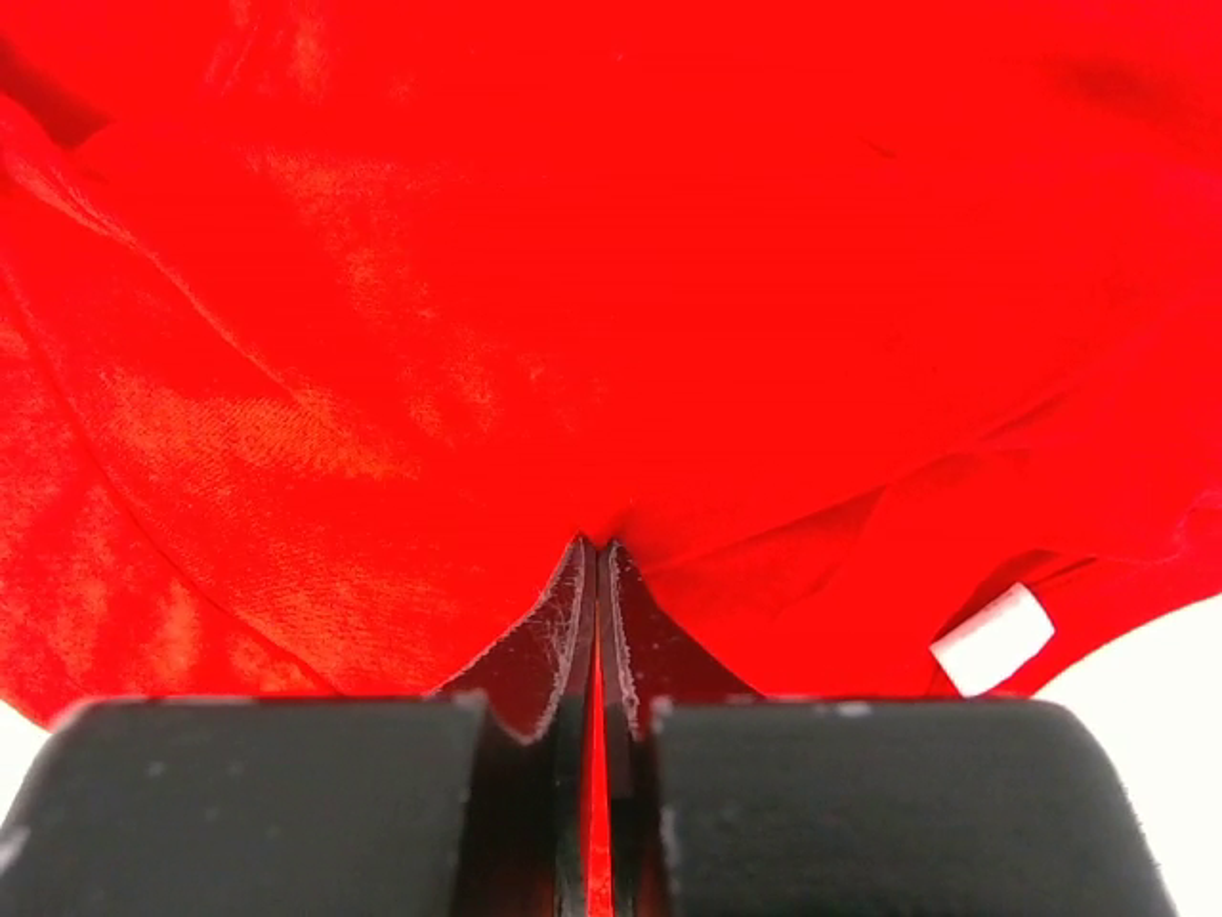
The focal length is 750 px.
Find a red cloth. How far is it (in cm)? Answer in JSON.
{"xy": [825, 304], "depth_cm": 13.8}
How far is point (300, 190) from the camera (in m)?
0.124
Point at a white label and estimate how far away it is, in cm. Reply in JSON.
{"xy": [1012, 629], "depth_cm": 16.6}
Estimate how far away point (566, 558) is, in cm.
13.6
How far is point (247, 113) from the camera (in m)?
0.121
